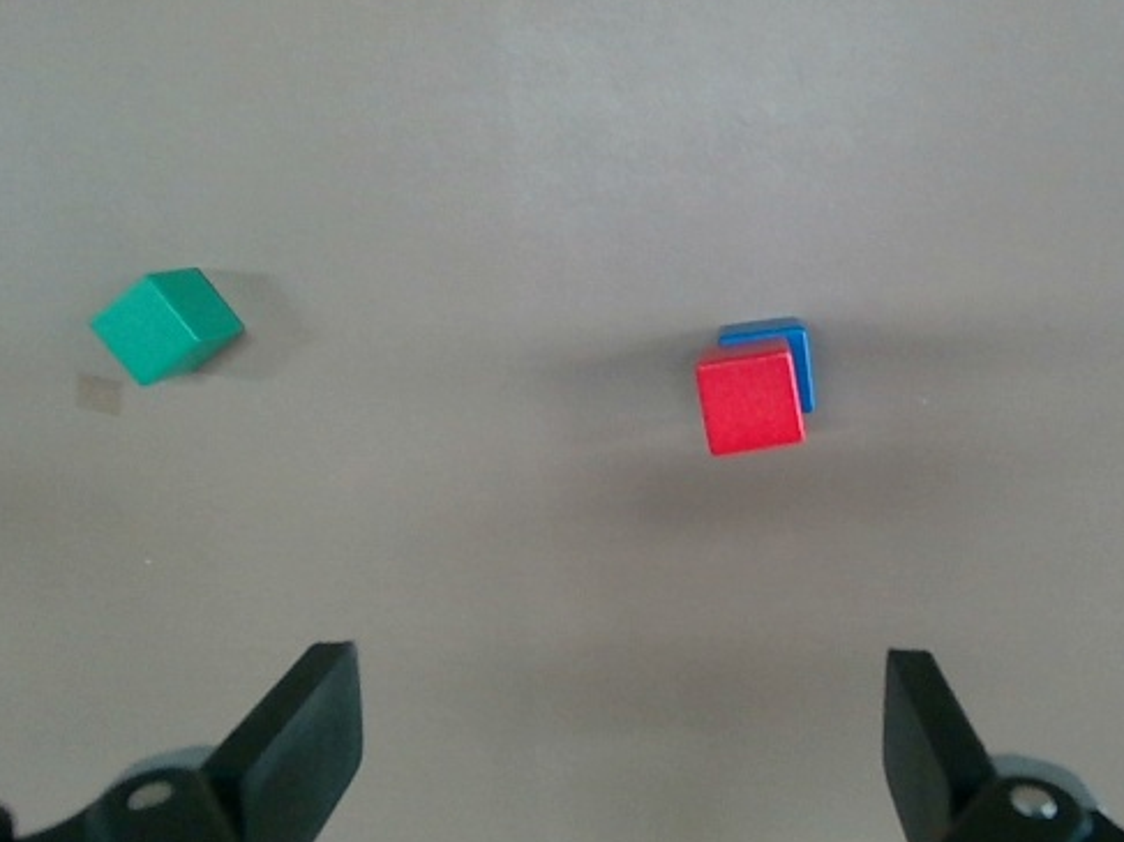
Put a dot at the midpoint of the green cube at (171, 321) and the blue block at (788, 328): is the green cube at (171, 321) to the dot's left or right?
1: right
2: left
2
If I put my fingers on the left side of the green cube at (171, 321), from the camera's view, are they between the green cube at (171, 321) and the blue block at (788, 328)?
1: yes
2: no
2
